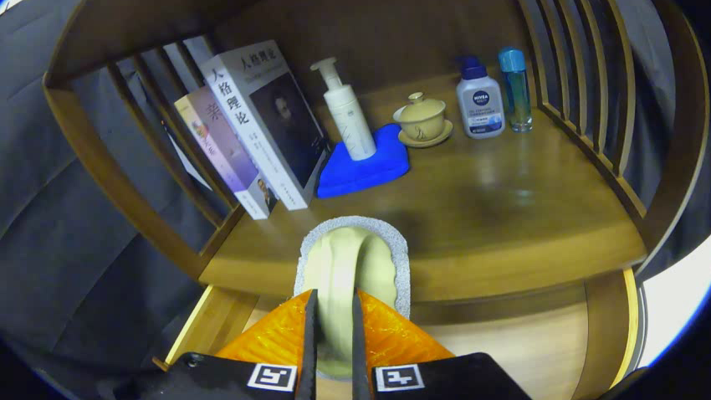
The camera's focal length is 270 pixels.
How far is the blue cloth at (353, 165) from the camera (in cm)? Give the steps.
Physical size ≈ 13.4 cm
Opposite edges: (320, 178), (404, 147)
Apparent size = √((404 − 320)² + (178 − 147)²) = 90 px
Distance = focal length × physical size ÷ apparent size = 270 × 13.4 ÷ 90 = 40.2 cm
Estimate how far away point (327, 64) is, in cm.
34.8
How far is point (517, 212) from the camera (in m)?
0.24
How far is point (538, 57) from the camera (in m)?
0.29
